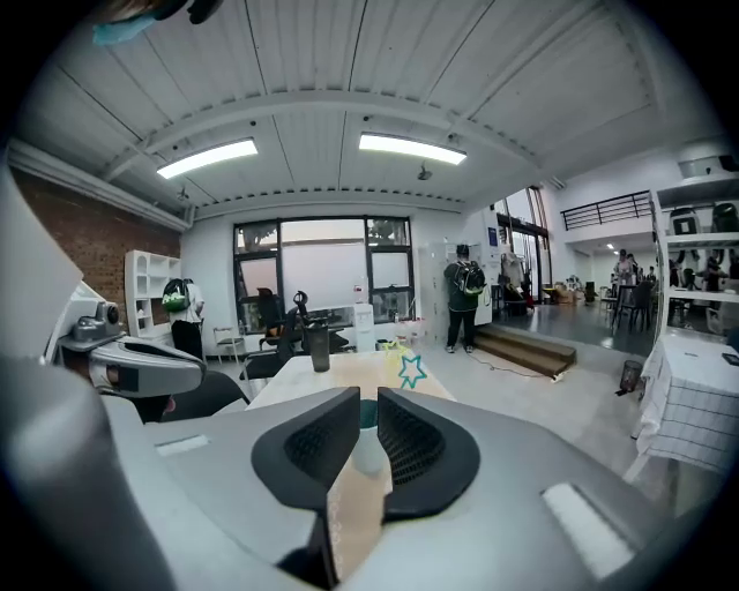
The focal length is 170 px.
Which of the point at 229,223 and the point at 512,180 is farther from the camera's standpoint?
the point at 229,223

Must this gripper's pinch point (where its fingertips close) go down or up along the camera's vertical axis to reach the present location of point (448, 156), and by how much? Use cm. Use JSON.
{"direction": "up", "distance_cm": 161.3}

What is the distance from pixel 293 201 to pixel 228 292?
1.984 meters

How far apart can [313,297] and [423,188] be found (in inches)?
112.65

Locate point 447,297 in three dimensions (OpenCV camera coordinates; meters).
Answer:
(1.325, -0.035, 2.852)

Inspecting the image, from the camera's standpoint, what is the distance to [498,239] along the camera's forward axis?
3.539m

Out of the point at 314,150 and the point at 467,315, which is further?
the point at 467,315

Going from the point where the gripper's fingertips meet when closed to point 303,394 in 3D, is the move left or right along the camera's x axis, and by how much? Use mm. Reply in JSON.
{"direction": "left", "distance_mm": 210}

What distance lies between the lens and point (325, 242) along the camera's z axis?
3183 mm

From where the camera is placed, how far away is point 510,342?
2230 mm

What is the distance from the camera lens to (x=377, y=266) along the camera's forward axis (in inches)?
133.38

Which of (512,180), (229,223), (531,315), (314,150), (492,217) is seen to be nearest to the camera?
(314,150)

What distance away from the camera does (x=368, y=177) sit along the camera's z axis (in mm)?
2434

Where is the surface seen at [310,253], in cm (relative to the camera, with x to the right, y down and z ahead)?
(-112.8, -86.5, 314.6)

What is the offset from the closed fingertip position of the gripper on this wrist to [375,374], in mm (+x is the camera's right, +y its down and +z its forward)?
(29, 231, 523)

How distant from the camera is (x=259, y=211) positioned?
2.652 metres

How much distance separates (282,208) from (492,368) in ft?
13.334

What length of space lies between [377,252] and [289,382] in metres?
3.077

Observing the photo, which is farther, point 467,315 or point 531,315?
point 531,315

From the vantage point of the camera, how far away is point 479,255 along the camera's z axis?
284.2 centimetres

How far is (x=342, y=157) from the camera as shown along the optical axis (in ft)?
6.293

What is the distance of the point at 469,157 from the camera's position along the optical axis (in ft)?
6.078

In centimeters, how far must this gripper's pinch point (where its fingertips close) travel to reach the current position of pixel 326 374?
61.2

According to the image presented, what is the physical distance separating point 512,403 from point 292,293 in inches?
139.08

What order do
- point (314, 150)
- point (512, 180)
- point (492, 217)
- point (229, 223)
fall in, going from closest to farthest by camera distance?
point (314, 150), point (512, 180), point (229, 223), point (492, 217)

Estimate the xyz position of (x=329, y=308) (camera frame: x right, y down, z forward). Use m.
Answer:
(-0.763, 0.181, 3.264)

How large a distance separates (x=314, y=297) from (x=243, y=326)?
60.85 inches
